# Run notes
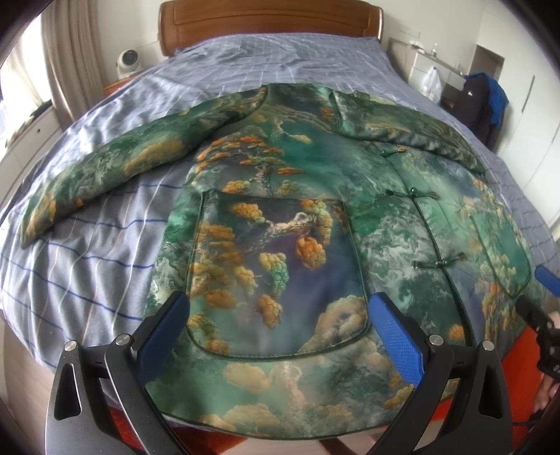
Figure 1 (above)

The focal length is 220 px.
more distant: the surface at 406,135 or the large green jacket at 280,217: The surface at 406,135
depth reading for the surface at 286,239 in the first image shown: 0.177 metres
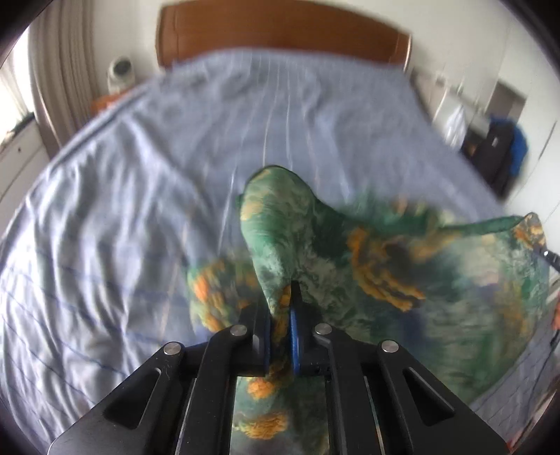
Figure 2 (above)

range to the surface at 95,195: 0.284 metres
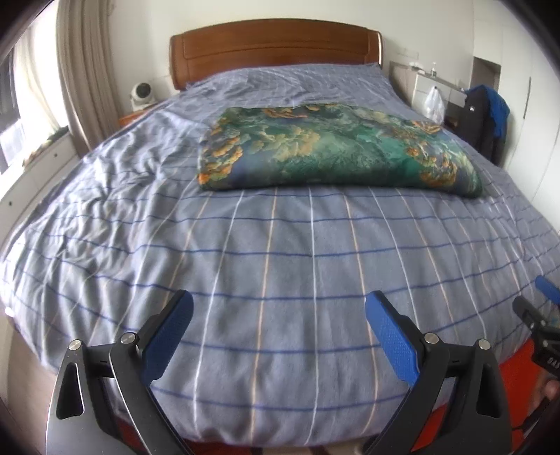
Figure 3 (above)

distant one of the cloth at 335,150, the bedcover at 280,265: The cloth
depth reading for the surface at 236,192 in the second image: 0.320 metres
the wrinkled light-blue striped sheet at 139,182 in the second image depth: 0.308 metres
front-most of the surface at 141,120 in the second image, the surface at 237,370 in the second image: The surface at 237,370 in the second image
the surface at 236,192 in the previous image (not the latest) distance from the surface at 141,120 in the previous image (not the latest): 0.406 metres
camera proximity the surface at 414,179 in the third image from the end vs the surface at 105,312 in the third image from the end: The surface at 105,312 in the third image from the end
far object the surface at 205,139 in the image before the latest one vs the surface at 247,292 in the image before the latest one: The surface at 205,139 in the image before the latest one
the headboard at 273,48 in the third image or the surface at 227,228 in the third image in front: The surface at 227,228 in the third image
